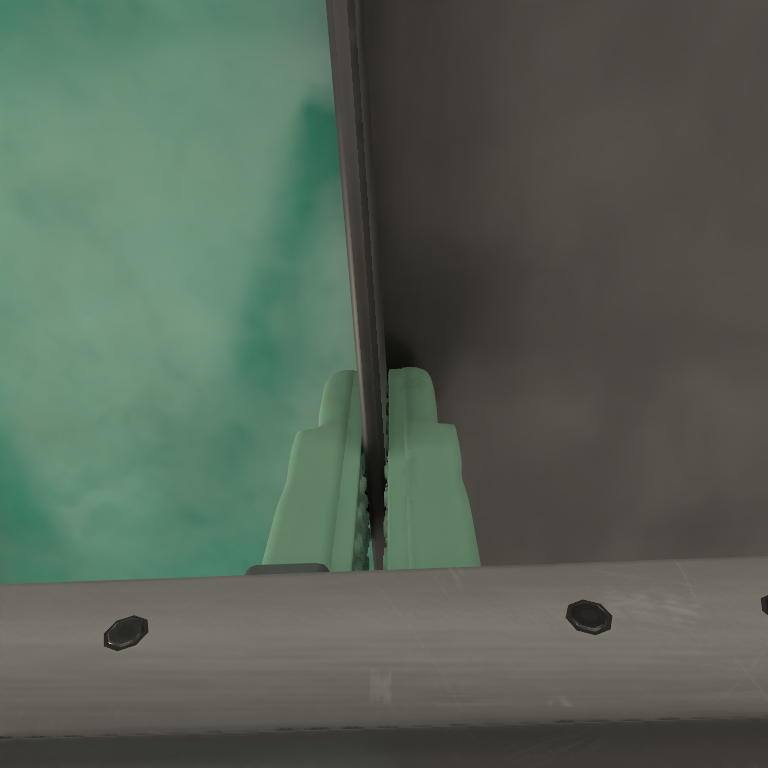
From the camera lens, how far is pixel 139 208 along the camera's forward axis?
12.46 inches

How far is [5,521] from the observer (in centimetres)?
40.3

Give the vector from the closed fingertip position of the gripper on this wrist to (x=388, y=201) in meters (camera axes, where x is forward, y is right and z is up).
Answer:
(-0.018, 0.002, 0.047)

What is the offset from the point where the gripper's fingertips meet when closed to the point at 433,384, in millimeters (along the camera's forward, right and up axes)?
(3, 14, 5)

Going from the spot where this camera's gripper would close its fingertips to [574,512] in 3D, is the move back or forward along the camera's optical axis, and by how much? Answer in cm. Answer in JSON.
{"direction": "forward", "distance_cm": 2.1}

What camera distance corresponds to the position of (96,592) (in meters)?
0.076

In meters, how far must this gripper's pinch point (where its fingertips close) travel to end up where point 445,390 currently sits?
0.018

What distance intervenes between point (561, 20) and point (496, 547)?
138mm

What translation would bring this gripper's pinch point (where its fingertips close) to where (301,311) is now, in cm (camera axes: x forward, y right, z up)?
(17.6, -4.3, 4.4)

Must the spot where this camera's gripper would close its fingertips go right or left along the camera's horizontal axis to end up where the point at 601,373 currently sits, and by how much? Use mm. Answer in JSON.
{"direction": "right", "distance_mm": 57}

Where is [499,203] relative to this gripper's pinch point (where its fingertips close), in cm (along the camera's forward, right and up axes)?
(-1.8, 2.7, 4.6)

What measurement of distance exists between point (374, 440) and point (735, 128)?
104 millimetres

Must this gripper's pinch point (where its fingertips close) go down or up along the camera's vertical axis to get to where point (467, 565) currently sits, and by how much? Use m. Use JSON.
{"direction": "down", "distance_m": 0.022}

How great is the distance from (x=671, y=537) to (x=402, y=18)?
15.7cm

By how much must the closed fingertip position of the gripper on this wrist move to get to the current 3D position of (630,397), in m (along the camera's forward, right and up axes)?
(0.004, 0.066, 0.001)

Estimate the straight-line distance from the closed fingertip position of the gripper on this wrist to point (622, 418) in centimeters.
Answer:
6.6

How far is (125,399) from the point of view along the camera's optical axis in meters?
0.364

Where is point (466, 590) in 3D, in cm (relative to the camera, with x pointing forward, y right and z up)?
(7.2, 0.9, -2.4)

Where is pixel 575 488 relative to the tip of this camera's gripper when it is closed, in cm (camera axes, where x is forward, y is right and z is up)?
(1.7, 5.6, -2.5)

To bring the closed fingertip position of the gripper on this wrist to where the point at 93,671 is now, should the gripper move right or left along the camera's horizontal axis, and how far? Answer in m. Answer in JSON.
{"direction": "left", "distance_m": 0.029}
